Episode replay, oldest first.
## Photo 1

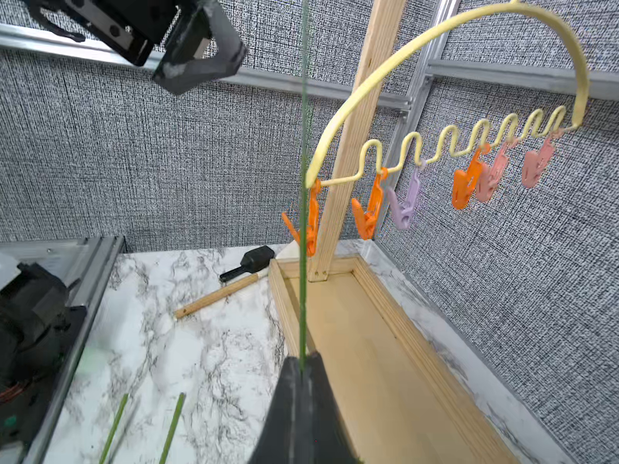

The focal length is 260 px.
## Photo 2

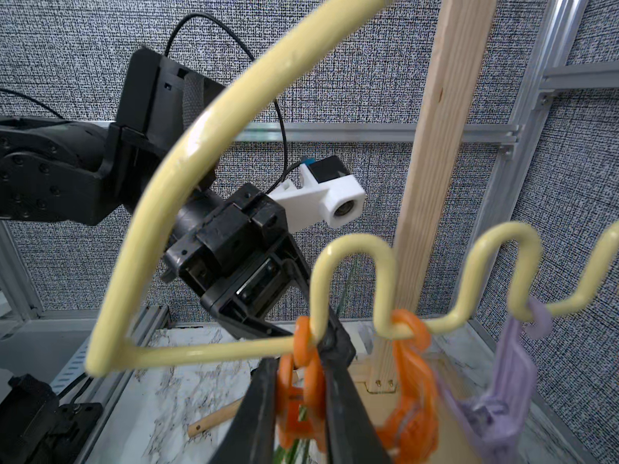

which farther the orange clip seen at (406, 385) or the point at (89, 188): the point at (89, 188)
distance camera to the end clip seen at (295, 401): 3.6 inches
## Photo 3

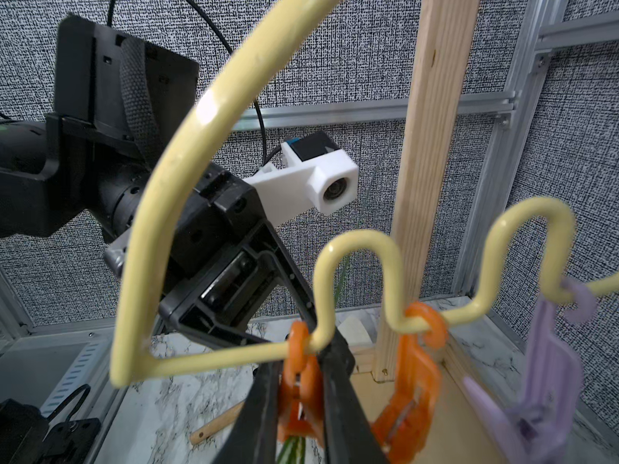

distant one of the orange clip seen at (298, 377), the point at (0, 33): the point at (0, 33)
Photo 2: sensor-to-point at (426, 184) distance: 12.0 inches
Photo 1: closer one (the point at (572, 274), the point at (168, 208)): the point at (572, 274)
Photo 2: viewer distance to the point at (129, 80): 6.3 inches
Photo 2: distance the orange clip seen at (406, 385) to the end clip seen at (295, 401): 1.9 inches
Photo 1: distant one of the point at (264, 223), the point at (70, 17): the point at (264, 223)
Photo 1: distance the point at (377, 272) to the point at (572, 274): 15.0 inches
